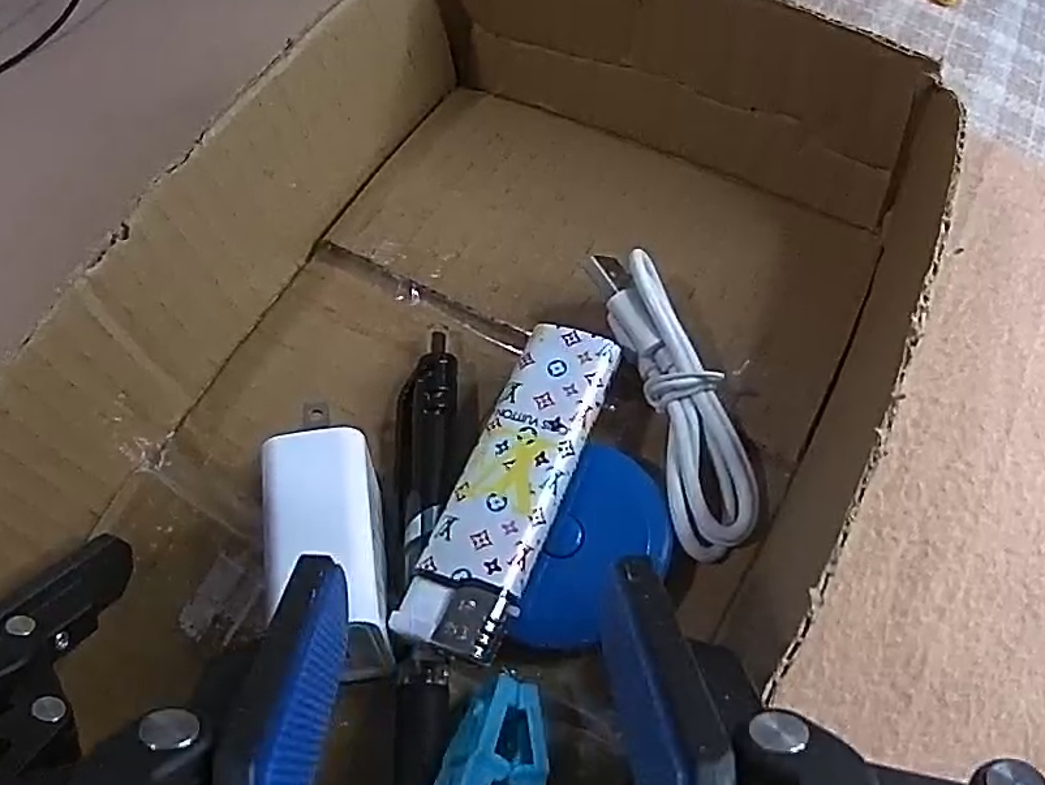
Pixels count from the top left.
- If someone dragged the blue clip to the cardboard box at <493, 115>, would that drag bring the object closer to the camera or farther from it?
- farther
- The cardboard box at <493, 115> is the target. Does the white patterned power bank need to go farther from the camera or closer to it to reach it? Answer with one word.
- farther
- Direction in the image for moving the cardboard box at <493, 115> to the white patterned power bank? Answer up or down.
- down
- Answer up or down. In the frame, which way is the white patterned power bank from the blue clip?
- up
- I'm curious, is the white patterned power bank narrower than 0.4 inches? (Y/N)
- N
